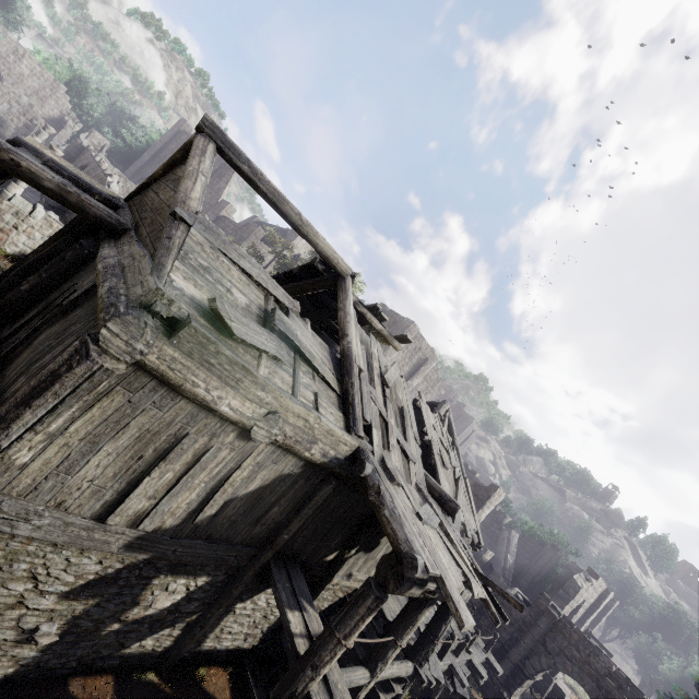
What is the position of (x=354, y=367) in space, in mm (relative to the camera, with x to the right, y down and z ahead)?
(117, 429, 8312)

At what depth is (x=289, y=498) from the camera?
6867 millimetres

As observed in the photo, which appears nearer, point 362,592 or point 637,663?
point 362,592

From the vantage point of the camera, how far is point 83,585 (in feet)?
16.6

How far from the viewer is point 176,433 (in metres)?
4.96

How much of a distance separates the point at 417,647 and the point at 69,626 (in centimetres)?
756

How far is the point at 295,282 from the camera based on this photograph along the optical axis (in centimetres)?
1227

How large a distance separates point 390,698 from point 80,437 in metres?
9.26

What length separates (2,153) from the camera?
19.8ft

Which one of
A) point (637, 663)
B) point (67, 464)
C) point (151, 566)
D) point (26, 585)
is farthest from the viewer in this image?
point (637, 663)

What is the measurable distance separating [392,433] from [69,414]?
666 centimetres

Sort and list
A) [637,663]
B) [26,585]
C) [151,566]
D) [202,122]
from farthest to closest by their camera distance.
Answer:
[637,663], [202,122], [151,566], [26,585]

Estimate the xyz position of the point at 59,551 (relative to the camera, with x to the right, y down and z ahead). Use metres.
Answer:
(-3.88, 2.69, 4.67)

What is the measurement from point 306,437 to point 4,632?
4.77 metres

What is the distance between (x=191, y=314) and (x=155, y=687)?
23.3 ft

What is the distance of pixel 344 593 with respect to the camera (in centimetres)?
967

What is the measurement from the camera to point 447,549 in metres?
7.42

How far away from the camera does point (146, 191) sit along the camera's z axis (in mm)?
8984

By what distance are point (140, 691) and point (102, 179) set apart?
76.2ft

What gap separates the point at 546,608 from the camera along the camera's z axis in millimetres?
16438

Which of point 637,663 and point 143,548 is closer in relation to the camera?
point 143,548

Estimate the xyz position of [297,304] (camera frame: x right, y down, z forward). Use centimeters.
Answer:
(-112, -98, 752)
